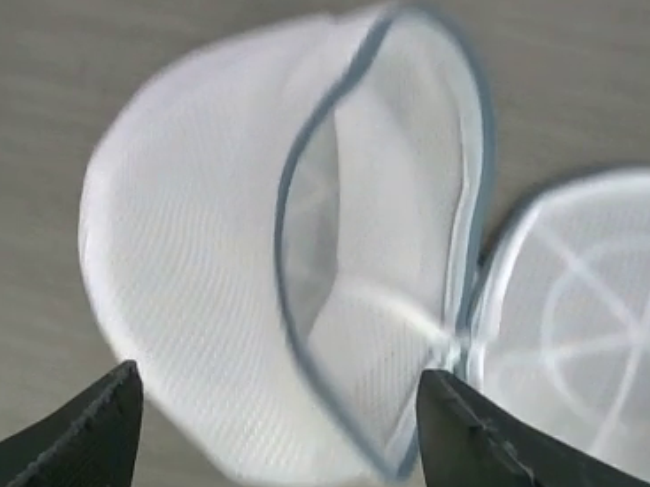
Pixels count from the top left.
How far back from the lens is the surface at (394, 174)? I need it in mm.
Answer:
317 mm
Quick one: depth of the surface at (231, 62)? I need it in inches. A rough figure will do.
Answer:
12 in
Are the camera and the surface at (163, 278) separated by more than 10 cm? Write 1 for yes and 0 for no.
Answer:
1
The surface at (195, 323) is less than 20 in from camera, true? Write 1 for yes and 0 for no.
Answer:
1
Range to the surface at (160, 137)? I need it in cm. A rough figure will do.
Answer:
30 cm
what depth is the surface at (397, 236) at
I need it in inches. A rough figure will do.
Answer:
12 in
